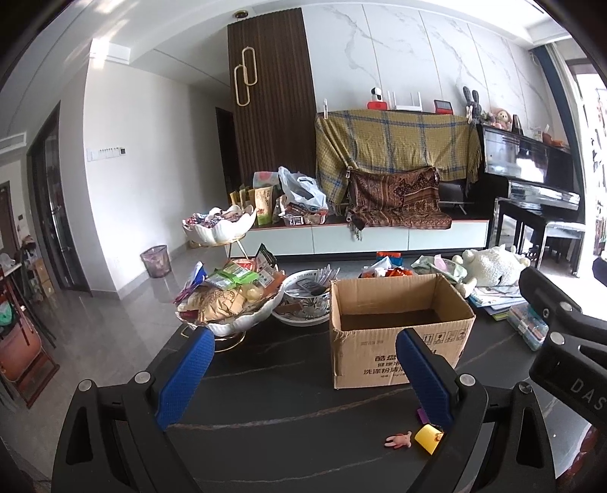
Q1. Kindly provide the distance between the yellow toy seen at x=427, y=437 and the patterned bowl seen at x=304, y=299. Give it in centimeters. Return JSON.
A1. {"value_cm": 40.9}

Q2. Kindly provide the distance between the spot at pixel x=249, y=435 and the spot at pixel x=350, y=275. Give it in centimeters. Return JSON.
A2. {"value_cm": 130.3}

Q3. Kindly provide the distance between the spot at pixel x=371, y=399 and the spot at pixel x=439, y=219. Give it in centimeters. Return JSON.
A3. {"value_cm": 143.4}

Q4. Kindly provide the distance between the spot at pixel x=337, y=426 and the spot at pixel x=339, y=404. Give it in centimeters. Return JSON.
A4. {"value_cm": 4.5}

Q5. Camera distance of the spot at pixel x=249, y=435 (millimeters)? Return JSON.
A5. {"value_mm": 309}

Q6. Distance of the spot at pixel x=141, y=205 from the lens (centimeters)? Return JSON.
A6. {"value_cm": 197.1}

